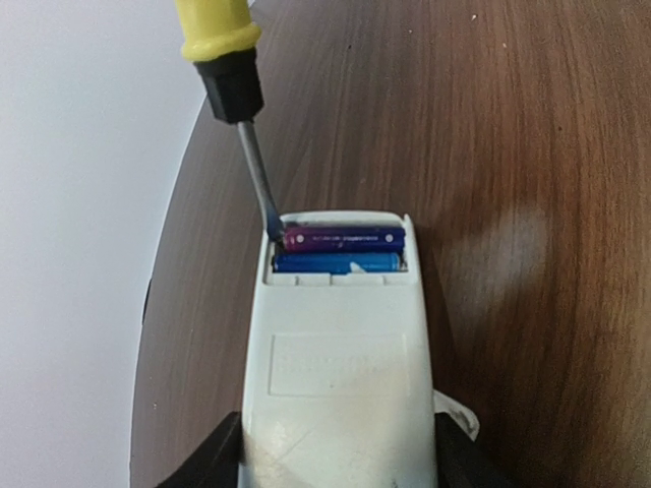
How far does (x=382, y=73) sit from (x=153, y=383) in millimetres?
431

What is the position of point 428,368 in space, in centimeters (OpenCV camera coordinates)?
(2.6, 3.2, 9.0)

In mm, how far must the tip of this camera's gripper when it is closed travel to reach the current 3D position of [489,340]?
54

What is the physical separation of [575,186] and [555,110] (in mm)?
29

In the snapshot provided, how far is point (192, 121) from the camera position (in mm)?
581

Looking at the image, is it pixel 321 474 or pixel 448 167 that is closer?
pixel 321 474

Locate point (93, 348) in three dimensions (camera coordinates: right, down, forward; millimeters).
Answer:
(-408, 159, 467)

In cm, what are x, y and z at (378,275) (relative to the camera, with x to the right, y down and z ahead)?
(1.4, 0.6, 10.7)

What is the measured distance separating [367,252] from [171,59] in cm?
67.1

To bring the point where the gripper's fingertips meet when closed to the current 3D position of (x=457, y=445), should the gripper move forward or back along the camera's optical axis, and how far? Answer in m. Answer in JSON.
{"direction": "back", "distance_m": 0.022}

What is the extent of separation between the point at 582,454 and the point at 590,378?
21 mm

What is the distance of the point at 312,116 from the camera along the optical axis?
0.705ft

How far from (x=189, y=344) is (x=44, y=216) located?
0.401 m

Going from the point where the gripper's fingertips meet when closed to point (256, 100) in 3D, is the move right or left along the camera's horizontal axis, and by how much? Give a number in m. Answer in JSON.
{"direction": "left", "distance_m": 0.019}

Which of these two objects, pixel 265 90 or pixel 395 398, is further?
pixel 265 90

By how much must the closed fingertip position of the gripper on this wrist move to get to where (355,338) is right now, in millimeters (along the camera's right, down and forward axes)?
(5, -29, 1)

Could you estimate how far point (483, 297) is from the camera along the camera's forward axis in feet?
0.329

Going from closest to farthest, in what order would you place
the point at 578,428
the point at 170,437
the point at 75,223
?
the point at 578,428 → the point at 170,437 → the point at 75,223

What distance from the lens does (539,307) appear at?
8.5 cm

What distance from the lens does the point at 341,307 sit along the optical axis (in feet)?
0.328

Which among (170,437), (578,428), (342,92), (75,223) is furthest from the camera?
(75,223)

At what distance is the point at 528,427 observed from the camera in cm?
7.7

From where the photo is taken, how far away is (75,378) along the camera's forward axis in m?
0.443

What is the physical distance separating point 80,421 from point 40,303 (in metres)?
0.217

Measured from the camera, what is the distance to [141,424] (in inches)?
16.27

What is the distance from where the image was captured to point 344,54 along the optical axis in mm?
207

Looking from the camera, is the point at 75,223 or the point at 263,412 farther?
the point at 75,223
